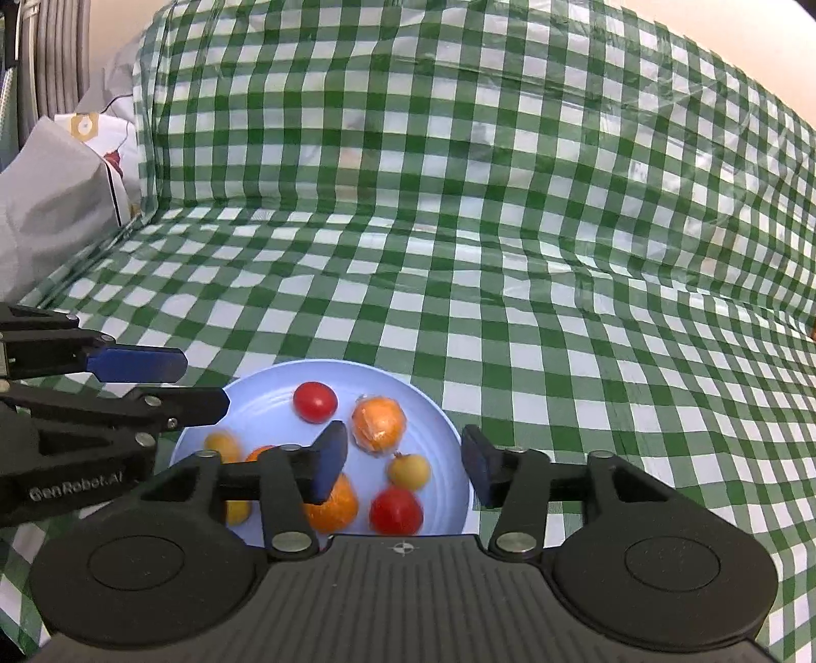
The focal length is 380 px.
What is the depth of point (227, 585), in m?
0.043
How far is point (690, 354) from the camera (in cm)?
38.7
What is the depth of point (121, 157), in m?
0.428
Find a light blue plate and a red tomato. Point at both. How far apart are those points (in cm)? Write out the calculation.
Light blue plate: pixel (255, 403), depth: about 27.6 cm
Red tomato: pixel (315, 402), depth: about 26.9 cm
Difference in the image plane: about 5.0 cm
Depth difference = 27.6 - 26.9 = 0.7 cm
Distance = sqrt(difference in the image plane^2 + depth difference^2) = sqrt(5.0^2 + 0.7^2) = 5.0 cm
